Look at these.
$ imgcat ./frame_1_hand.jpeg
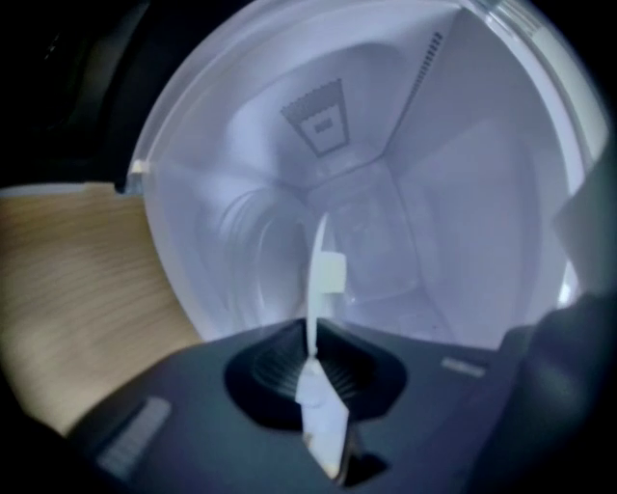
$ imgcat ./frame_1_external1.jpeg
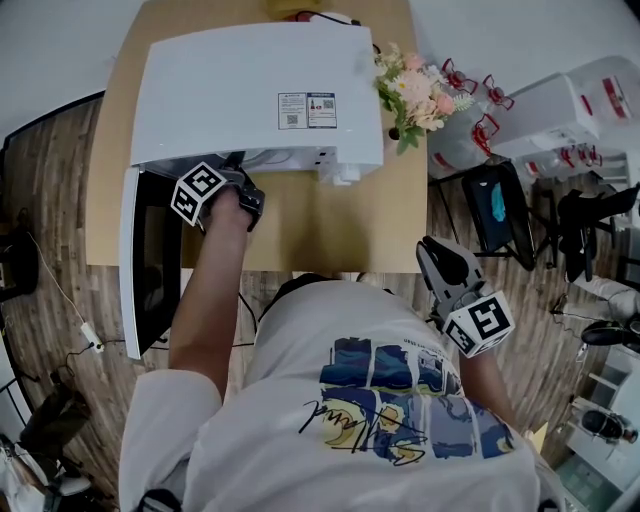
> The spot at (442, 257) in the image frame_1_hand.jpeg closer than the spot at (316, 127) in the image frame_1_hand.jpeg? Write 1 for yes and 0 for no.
0
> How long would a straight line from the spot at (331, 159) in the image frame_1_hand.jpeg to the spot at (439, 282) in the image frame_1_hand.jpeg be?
The distance is about 0.274 m.
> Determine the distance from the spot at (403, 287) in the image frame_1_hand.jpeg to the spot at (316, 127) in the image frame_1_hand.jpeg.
My estimate is 0.320 m.
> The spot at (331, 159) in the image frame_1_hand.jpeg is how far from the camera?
Around 0.220 m.
